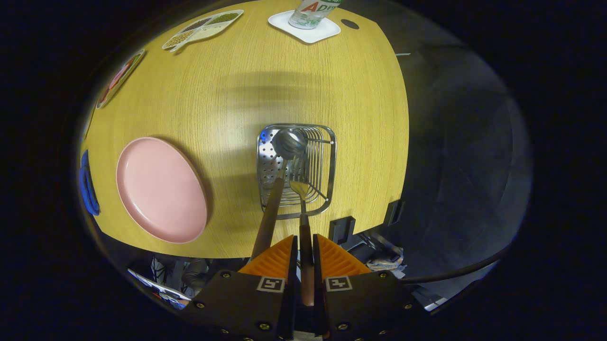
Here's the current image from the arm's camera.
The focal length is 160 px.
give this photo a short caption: gripper reaching utensils in a wire basket
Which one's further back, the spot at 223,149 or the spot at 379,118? The spot at 379,118
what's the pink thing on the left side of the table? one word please plate
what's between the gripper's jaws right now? a utensil's long brown handle
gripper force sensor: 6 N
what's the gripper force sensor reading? 6 N
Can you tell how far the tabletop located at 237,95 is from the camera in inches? 7.4 inches
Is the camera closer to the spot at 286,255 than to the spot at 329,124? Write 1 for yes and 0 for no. 1
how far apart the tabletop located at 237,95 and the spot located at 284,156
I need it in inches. 5.3 inches
